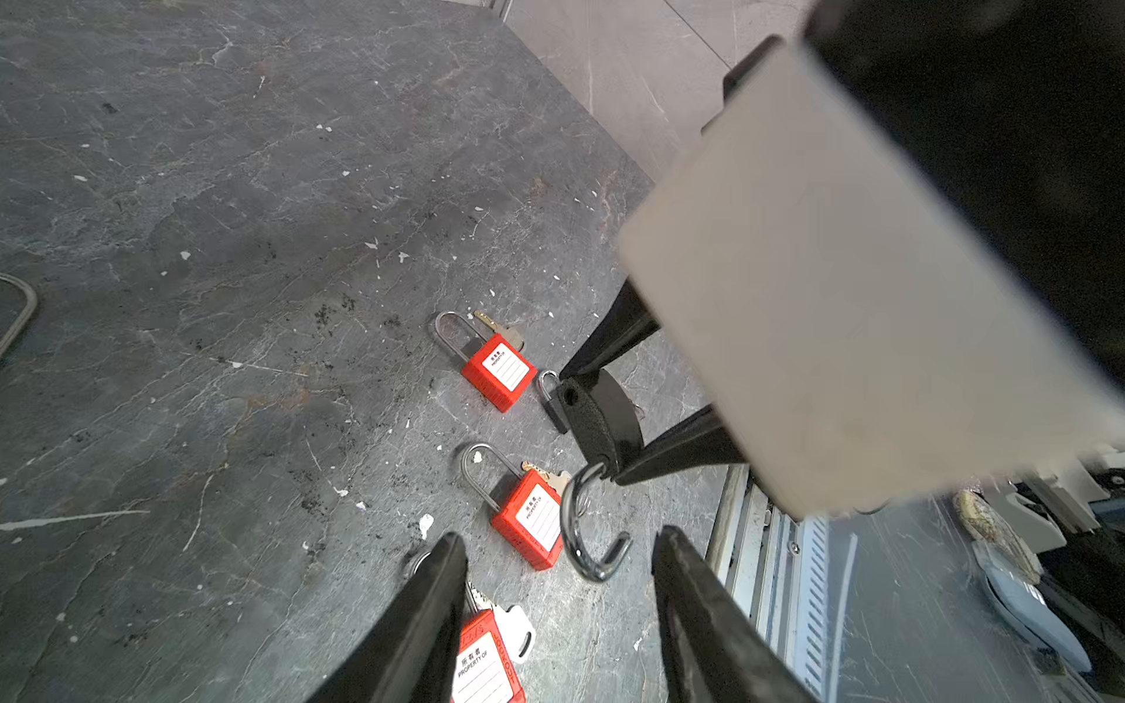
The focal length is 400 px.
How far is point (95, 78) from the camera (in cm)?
27.2
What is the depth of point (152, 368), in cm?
21.0
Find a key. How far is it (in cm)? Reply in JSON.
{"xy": [498, 328], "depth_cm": 34.3}
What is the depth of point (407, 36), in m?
0.514
